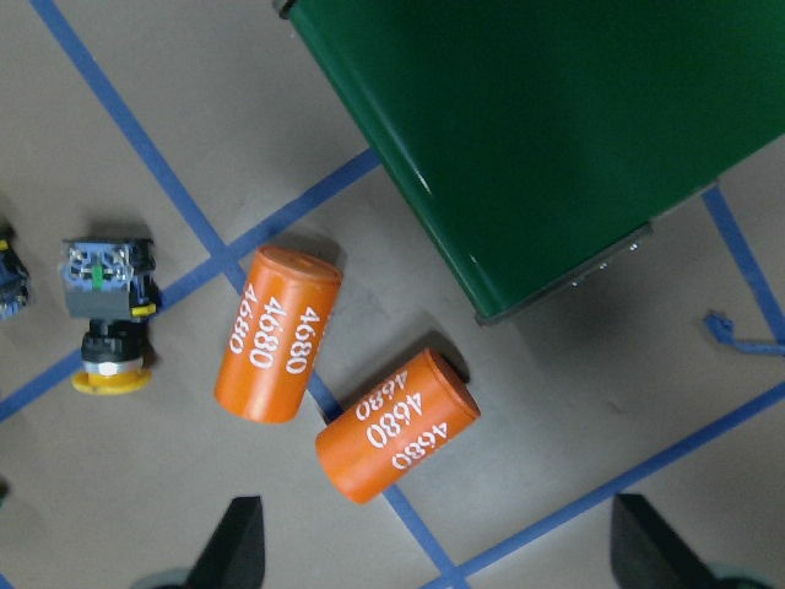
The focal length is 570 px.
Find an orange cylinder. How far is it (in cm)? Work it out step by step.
Pixel: (290, 293)
Edges: (248, 419), (303, 254)
Size in the image = √((303 - 248)² + (419 - 254)²) = 174 px
Physical size ≈ 8.8 cm
Distance = focal length × physical size / size in the image = 570 × 8.8 / 174 = 28.8 cm
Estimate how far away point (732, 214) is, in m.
0.31
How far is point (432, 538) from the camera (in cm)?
35.0
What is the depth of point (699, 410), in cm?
33.2
